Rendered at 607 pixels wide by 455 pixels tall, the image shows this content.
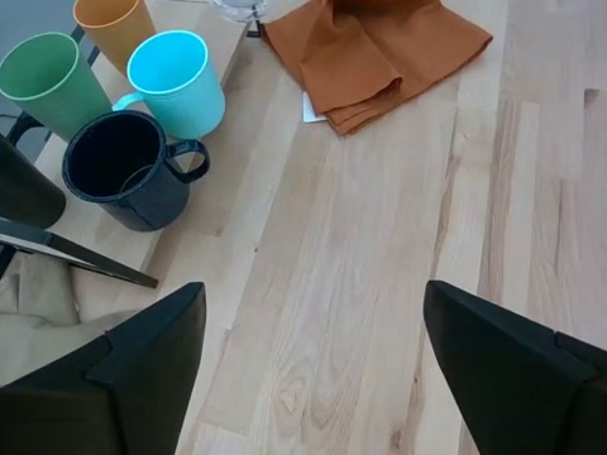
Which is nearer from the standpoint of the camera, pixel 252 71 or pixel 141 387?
pixel 141 387

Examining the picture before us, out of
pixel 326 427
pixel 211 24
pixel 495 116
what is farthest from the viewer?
pixel 211 24

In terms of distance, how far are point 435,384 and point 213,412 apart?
0.216m

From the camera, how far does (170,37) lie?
1.396 ft

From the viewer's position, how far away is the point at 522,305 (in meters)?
0.416

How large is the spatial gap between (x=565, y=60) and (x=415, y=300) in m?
0.374

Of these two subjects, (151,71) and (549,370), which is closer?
(549,370)

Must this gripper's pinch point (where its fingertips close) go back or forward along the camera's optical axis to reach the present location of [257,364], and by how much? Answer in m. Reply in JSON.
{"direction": "forward", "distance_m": 0.303}

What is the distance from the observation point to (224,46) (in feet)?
1.770

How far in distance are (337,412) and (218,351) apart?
0.436 feet

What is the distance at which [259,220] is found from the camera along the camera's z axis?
18.86 inches

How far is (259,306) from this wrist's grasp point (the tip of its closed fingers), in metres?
0.337

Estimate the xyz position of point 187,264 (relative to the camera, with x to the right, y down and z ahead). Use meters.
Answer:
(-0.133, 0.043, 0.464)

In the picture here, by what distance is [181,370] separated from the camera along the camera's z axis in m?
0.085

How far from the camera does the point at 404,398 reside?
38.9 centimetres

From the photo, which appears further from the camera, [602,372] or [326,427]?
[326,427]

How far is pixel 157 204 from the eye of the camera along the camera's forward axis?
397 mm

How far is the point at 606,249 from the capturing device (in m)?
0.431

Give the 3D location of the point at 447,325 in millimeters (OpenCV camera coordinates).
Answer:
(33, 23, 96)

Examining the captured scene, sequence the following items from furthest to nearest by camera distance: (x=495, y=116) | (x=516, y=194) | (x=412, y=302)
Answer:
(x=495, y=116)
(x=516, y=194)
(x=412, y=302)

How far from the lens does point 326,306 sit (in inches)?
16.96

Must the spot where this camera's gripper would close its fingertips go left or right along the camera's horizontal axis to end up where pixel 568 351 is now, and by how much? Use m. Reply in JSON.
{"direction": "right", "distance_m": 0.040}

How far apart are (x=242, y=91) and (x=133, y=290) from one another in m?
0.301

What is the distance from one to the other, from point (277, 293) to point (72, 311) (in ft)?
0.764

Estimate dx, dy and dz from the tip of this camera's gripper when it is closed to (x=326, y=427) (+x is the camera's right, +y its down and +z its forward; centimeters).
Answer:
(1.8, 16.8, 27.3)

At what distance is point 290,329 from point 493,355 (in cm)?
35.7

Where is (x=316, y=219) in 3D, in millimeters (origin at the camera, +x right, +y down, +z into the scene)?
(15, -9, 473)
